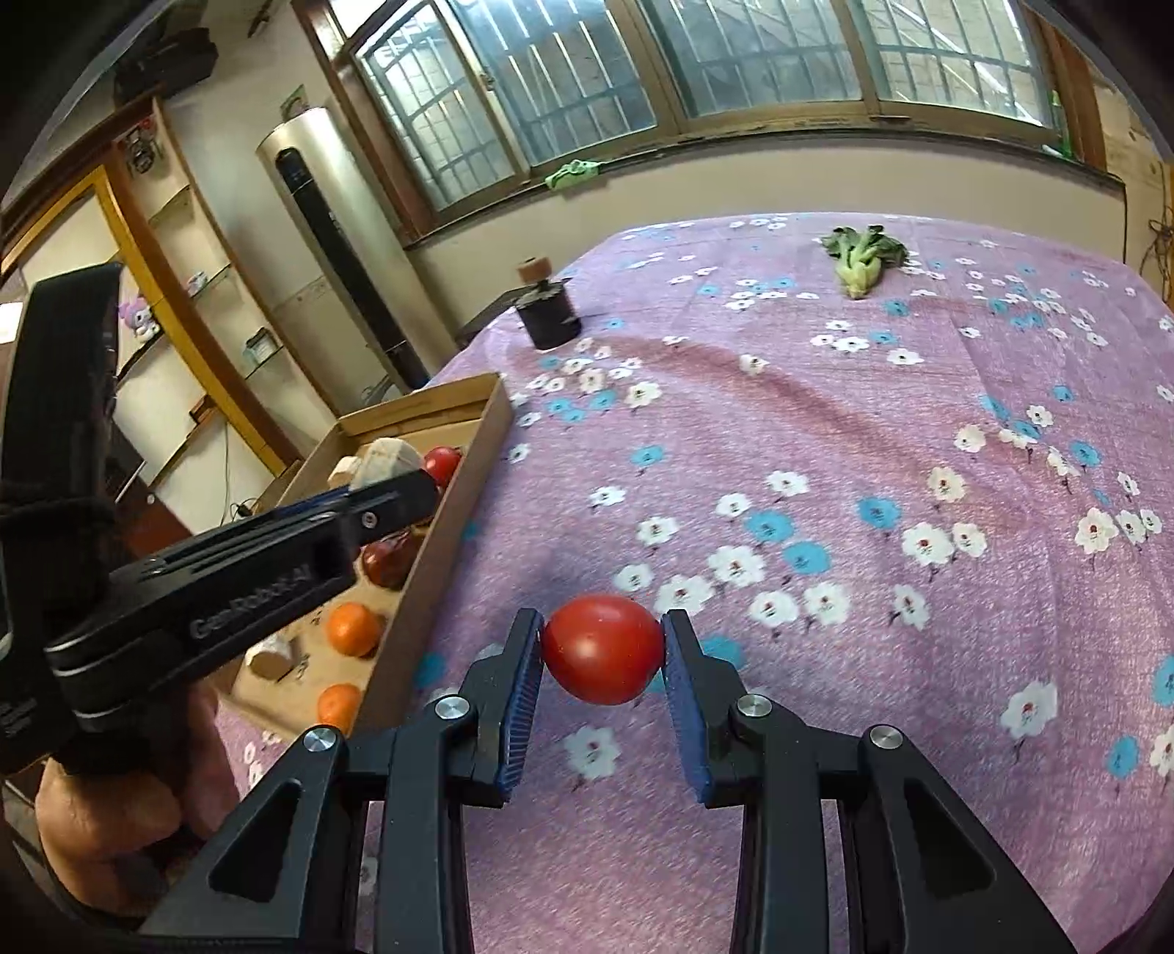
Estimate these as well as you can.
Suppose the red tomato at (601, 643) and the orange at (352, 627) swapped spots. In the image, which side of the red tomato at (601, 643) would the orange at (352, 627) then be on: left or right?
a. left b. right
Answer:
b.
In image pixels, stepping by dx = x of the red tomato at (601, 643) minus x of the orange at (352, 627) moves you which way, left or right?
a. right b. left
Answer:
a.
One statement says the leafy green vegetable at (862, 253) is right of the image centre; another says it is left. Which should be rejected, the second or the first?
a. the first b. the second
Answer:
b.
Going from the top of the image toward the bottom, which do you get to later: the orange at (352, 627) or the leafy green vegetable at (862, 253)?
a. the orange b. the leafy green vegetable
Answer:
a.
